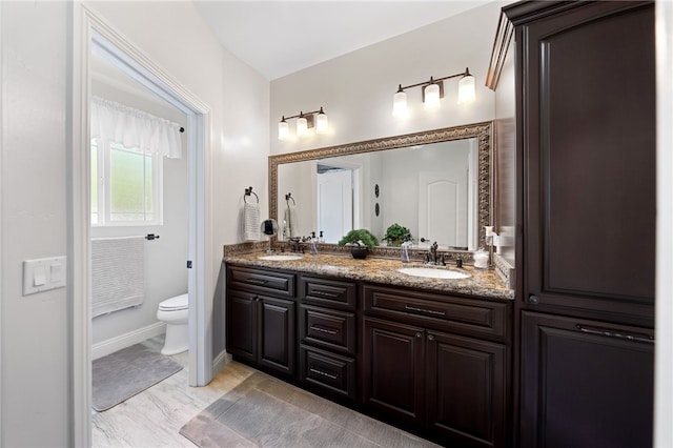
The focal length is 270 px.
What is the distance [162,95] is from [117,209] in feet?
4.80

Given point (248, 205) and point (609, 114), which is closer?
point (609, 114)

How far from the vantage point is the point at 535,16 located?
1161 millimetres

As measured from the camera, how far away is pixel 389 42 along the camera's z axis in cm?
225

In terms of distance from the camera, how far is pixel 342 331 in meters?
1.76

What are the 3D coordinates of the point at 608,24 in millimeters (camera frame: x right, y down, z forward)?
(1028, -753, 1036)

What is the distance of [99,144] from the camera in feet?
8.20

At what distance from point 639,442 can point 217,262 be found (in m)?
2.49

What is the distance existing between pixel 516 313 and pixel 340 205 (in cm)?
163

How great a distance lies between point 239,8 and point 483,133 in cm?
194

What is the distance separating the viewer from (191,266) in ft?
6.79

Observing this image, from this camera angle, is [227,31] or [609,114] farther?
[227,31]

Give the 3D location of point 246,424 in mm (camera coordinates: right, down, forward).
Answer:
(-545, 1214, 1661)

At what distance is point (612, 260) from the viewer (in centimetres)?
104

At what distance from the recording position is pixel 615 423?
1.04 meters

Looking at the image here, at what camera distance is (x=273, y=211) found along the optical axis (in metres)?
2.86

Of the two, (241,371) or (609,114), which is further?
(241,371)

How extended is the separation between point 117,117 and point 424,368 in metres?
3.16

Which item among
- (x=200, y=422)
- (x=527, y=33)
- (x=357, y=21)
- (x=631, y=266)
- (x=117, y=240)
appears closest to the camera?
(x=631, y=266)

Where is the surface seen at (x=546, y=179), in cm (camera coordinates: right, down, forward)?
(88, -19, 116)

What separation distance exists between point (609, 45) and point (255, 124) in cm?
251

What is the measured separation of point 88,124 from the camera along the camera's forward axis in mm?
1111

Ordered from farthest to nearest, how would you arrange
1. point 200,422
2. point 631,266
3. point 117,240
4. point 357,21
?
point 117,240
point 357,21
point 200,422
point 631,266
